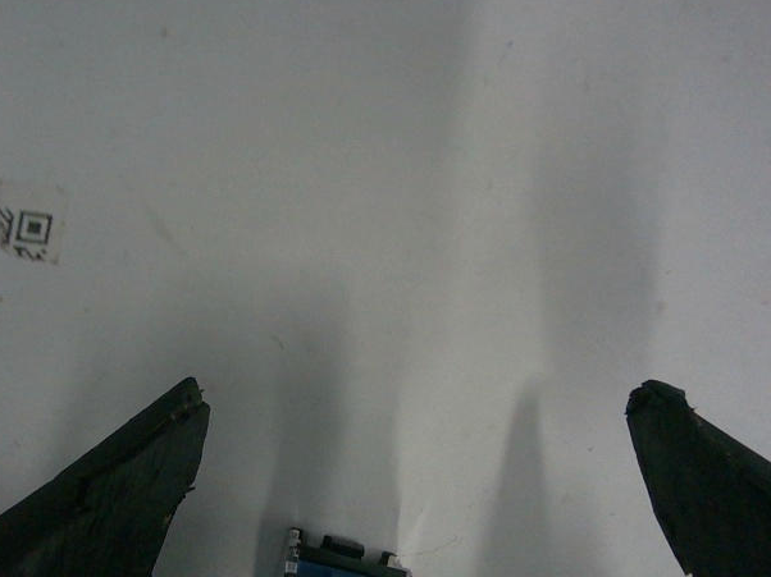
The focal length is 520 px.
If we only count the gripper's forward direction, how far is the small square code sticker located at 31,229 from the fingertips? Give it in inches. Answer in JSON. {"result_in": 1.4}
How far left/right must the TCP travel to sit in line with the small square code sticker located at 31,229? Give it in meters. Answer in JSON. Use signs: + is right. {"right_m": -0.093}
